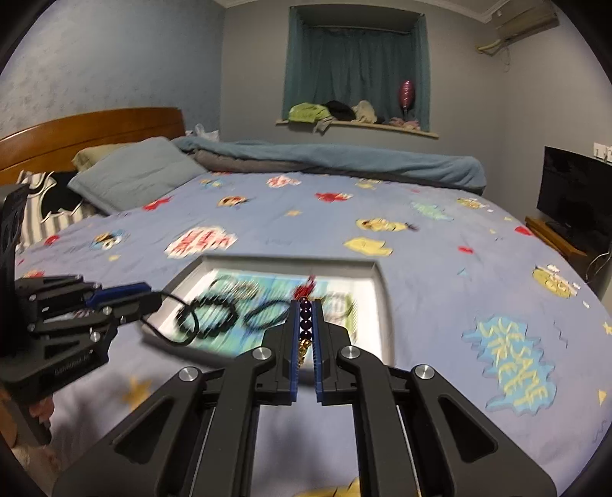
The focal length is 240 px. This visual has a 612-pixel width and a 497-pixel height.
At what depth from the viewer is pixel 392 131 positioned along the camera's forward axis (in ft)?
6.409

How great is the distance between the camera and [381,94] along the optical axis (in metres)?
2.243

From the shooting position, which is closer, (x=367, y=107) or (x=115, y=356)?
(x=115, y=356)

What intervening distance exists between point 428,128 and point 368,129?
60.6cm

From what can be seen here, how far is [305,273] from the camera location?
0.367m

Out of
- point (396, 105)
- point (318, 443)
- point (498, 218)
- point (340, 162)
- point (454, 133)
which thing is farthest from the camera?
point (396, 105)

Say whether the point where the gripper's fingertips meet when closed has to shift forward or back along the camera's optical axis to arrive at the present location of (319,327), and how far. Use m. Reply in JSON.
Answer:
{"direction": "back", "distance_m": 0.033}

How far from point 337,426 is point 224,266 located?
0.310 m

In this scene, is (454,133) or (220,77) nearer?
(454,133)

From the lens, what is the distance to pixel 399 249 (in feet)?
1.455

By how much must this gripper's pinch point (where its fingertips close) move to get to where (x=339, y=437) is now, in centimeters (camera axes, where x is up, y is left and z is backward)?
(-11.6, -2.8, -1.7)

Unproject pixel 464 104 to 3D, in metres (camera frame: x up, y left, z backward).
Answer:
(1.435, -1.581, -1.558)

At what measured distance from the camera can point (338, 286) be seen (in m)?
0.342

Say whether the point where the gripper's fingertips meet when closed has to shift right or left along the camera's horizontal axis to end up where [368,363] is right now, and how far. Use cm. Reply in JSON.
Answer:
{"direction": "right", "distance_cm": 2.1}

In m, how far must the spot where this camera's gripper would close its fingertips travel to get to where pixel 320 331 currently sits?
0.036

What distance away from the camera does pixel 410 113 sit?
2191 mm

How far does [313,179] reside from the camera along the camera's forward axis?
1.044 meters

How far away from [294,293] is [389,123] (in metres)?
2.553

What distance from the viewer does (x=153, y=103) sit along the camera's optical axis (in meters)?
1.244

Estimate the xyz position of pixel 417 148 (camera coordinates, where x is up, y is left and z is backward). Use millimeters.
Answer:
(1001, -1121, -1958)

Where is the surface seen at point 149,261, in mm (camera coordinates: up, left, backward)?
(-23, 320, -416)

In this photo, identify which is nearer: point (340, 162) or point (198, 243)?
point (198, 243)

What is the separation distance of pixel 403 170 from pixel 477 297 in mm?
917

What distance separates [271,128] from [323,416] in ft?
8.094

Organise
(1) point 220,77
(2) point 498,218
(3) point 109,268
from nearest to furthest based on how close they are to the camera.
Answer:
(3) point 109,268
(2) point 498,218
(1) point 220,77

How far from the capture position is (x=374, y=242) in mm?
473

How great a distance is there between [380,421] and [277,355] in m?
0.045
